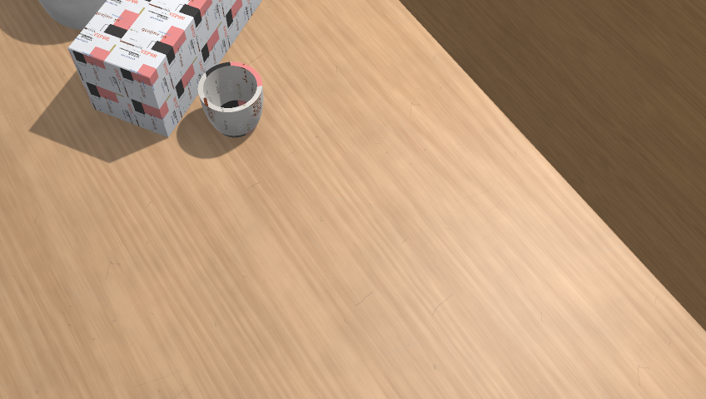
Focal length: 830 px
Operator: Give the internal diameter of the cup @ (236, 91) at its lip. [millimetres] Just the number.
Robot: 51
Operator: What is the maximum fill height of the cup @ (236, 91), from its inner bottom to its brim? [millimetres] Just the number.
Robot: 48
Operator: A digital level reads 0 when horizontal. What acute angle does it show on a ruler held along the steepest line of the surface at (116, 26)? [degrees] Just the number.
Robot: 0
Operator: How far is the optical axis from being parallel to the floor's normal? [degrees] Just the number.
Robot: 31
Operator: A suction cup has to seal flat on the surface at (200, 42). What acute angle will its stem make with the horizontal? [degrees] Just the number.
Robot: 0
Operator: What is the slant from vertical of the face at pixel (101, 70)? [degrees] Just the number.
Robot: 0
